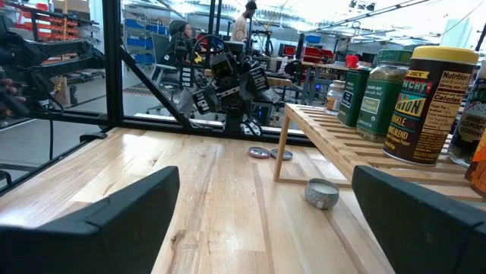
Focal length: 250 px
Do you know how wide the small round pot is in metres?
0.061
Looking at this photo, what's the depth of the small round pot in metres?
0.445
